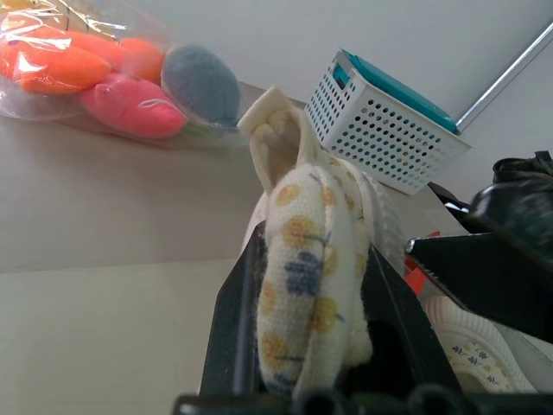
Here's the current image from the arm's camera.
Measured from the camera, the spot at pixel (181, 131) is 32 centimetres away.
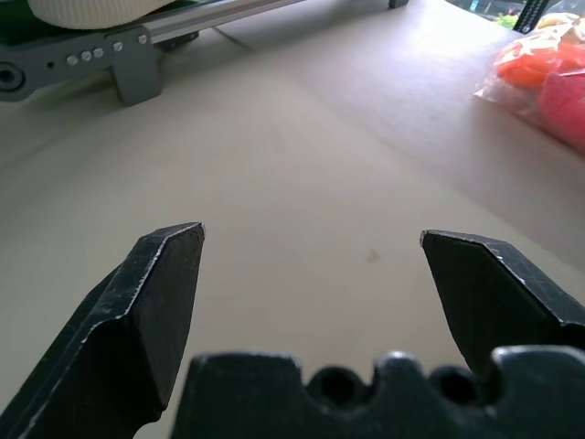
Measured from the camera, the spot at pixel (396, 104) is 35 centimetres away.
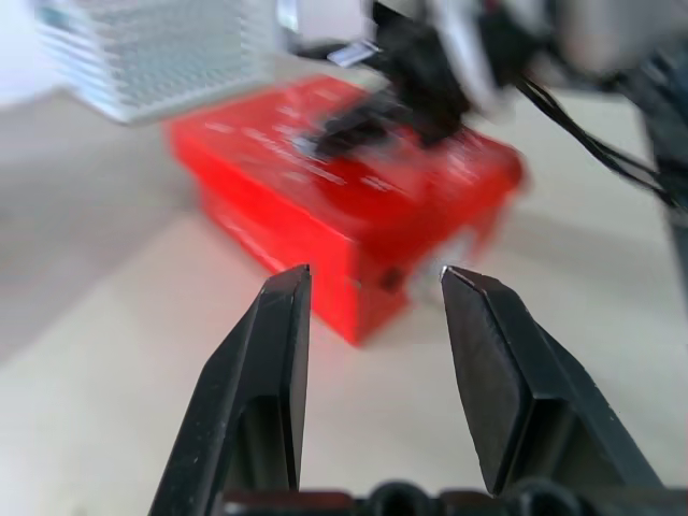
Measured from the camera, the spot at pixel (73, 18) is 41 centimetres away.
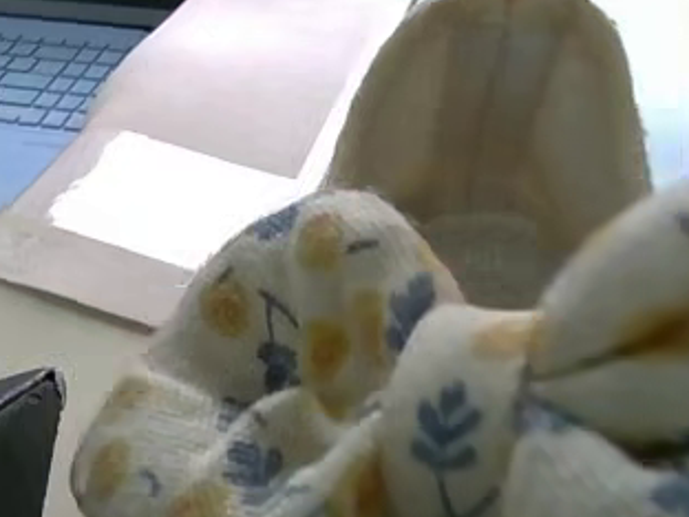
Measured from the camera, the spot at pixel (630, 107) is 13 centimetres away.
